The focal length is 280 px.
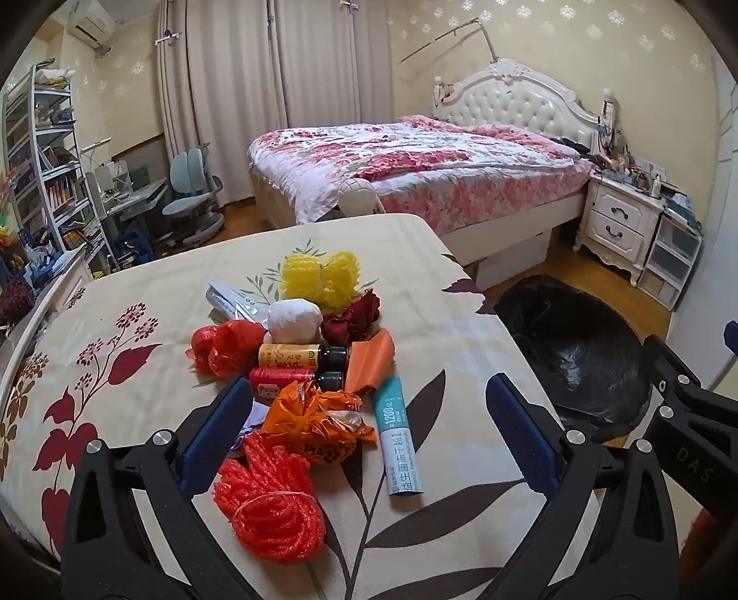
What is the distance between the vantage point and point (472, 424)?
174 mm

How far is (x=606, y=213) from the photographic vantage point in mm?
1233

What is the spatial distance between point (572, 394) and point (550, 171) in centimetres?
115.7

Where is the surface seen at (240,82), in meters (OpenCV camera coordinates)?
(-1.232, -2.050, 1.915)

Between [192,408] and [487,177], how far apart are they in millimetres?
990

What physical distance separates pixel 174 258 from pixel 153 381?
293mm

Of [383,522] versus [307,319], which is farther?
[307,319]

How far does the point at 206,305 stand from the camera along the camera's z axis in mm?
295

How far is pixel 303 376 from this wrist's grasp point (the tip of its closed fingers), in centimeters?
7.3

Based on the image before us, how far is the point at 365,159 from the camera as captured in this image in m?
0.78

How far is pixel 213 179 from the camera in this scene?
79.73 inches

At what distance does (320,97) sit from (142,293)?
2.94 meters

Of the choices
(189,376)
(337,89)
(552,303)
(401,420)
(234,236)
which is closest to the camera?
(401,420)

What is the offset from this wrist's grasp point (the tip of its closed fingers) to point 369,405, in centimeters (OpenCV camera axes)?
(0.0, 4.0, 6.0)

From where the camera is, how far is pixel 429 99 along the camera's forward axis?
2.60 metres

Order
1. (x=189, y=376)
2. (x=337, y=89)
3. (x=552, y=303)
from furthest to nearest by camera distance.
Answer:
(x=337, y=89) → (x=552, y=303) → (x=189, y=376)

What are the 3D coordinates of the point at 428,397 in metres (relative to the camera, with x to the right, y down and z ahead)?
(0.042, 0.071, 0.194)

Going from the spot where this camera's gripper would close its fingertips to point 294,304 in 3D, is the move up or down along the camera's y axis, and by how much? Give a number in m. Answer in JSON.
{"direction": "up", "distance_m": 0.030}

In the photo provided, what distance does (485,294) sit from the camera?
1.27 m

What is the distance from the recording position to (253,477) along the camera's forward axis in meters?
0.11

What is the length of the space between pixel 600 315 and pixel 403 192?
0.56 metres

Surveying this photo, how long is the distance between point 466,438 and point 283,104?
3.04m

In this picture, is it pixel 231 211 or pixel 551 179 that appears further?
pixel 231 211

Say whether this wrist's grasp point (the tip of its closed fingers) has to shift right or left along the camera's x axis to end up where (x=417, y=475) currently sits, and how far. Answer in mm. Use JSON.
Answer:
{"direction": "right", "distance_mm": 27}

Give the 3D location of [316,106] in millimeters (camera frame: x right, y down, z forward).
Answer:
(-557, -1993, 2441)

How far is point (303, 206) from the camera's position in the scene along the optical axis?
0.69 meters

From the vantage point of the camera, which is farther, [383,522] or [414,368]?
[414,368]
